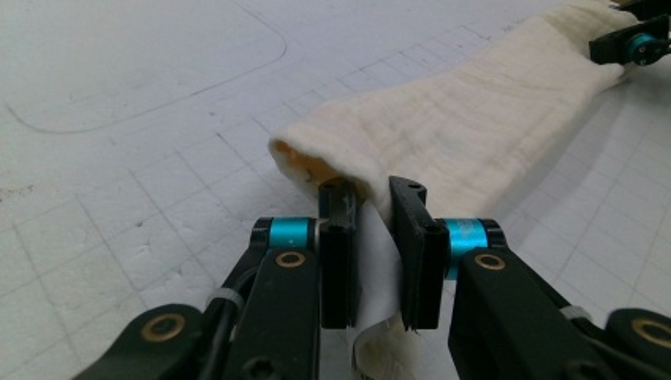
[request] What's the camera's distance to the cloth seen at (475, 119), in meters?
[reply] 0.172 m
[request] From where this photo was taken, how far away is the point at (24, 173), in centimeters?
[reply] 13.4 cm
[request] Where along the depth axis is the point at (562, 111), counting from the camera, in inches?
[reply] 7.4 in
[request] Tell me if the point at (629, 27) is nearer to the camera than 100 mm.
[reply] no
